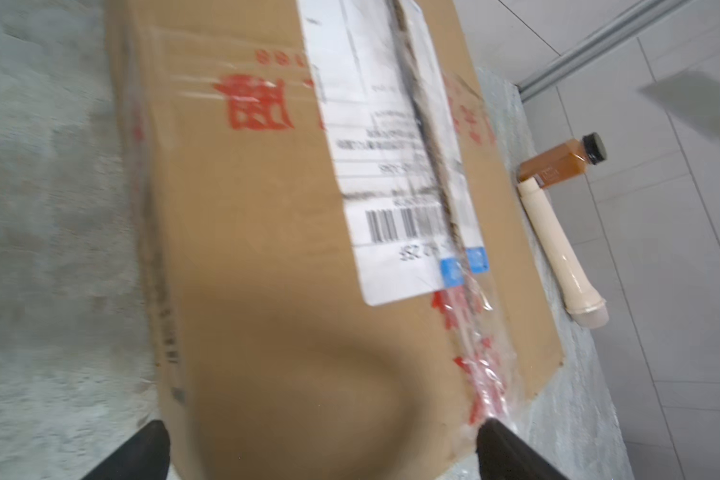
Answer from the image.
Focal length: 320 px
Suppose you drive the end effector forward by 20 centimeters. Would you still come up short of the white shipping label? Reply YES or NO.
NO

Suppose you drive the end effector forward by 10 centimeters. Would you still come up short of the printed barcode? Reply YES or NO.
NO

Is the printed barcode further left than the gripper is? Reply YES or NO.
NO

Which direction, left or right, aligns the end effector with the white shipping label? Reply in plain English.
Easy: right.

